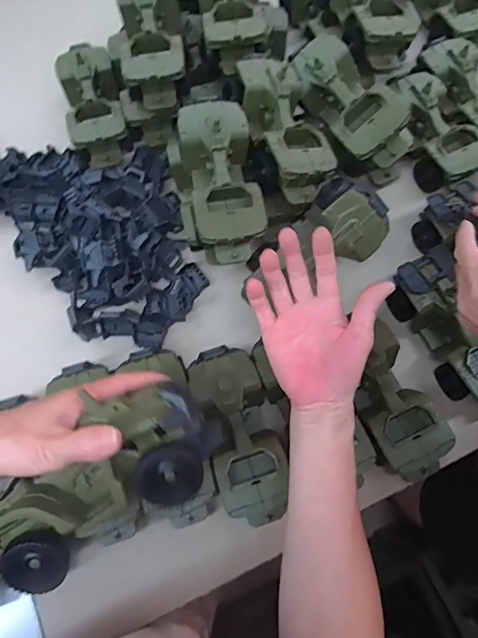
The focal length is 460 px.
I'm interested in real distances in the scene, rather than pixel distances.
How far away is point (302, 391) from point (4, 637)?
0.735 metres

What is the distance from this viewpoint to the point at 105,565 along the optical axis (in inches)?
20.33

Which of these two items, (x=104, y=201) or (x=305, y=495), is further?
(x=104, y=201)

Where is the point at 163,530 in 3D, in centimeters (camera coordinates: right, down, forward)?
(-8.7, 24.4, 52.8)

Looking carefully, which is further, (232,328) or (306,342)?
(232,328)

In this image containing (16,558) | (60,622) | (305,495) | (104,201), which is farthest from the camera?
(104,201)

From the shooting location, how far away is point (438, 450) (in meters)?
0.483

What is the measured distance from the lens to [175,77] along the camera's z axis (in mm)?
576

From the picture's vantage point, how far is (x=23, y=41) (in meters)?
0.742

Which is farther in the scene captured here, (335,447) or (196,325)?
(196,325)

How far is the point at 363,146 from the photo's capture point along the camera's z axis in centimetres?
54.4

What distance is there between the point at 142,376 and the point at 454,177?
48.2cm

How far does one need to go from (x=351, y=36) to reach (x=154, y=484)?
620 mm

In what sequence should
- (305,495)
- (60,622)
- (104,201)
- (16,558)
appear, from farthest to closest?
(104,201) → (60,622) → (305,495) → (16,558)

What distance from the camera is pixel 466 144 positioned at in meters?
0.611

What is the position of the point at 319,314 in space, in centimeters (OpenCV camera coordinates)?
(6.9, -0.4, 39.3)

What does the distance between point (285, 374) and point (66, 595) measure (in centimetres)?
36.1

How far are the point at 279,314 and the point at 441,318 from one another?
0.876 feet

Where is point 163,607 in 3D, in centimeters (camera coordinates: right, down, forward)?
(-8.3, 31.7, 50.3)

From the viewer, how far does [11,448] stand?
29.7 cm

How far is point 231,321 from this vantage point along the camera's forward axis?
605 millimetres

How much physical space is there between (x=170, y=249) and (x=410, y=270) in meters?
0.311

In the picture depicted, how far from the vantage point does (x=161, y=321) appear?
59.9 centimetres
